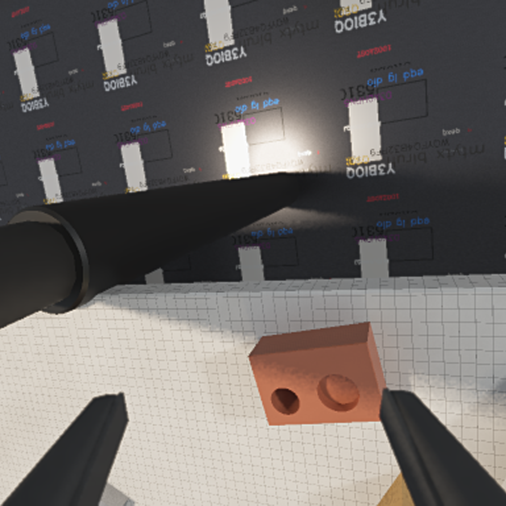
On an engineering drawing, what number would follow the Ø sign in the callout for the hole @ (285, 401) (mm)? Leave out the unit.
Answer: 19
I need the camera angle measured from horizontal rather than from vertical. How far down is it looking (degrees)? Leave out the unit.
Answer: 66
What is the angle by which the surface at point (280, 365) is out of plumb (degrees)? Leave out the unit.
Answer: 90
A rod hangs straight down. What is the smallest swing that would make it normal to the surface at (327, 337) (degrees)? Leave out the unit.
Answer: 90
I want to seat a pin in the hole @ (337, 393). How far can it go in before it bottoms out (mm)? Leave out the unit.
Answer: 9
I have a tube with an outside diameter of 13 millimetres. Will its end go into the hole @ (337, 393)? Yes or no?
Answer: yes
